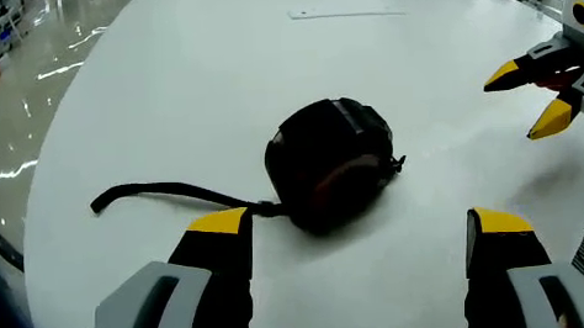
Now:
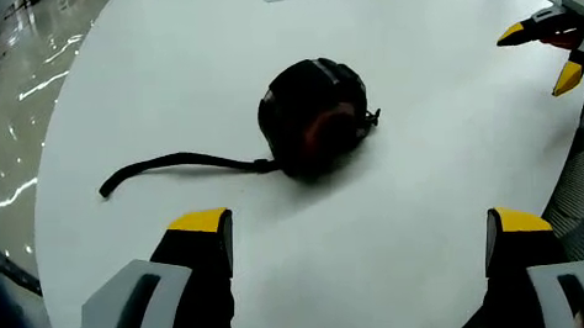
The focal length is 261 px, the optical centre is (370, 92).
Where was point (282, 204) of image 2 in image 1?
[288, 252]
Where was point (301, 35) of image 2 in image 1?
[325, 59]
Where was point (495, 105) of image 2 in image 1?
[527, 151]
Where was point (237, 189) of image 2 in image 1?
hidden
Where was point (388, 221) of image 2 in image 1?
[403, 281]
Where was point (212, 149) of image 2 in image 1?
[216, 180]
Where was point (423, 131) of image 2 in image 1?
[450, 179]
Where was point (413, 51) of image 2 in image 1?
[444, 85]
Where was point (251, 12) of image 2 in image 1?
[275, 29]
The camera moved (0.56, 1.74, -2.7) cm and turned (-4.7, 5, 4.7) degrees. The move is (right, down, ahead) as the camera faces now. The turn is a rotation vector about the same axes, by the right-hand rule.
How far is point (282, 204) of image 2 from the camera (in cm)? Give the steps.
Same point in image 1: (288, 252)
Lens distortion: too large to triangulate
Depth ≈ 18.0 cm
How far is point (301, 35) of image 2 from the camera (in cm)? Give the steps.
Same point in image 1: (325, 59)
Lens distortion: small
Corrected for the turn = (325, 59) rotated by (4.7, -5, -4.7) degrees = (297, 41)
Shift in y = 41 − 35 = 6 px, too small to triangulate
Depth ≈ 39.5 cm
